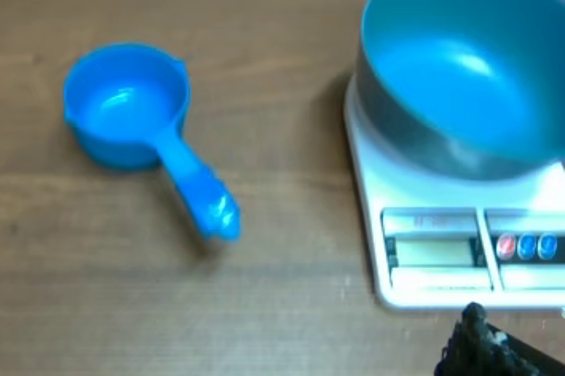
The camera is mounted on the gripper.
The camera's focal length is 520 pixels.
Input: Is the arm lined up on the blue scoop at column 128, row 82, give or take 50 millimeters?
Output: No
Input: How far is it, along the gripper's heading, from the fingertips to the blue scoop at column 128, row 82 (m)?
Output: 0.32 meters.
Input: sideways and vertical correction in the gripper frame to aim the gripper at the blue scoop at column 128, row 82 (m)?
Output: Move the gripper 0.06 meters to the left and 0.05 meters down.
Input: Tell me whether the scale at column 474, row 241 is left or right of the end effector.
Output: Right, that's it.
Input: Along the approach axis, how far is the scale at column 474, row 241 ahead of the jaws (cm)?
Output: Close to 22 centimeters.
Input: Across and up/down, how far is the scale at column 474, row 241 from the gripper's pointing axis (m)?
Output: The alignment correction needed for the scale at column 474, row 241 in the gripper's own frame is 0.18 meters to the right and 0.13 meters down.
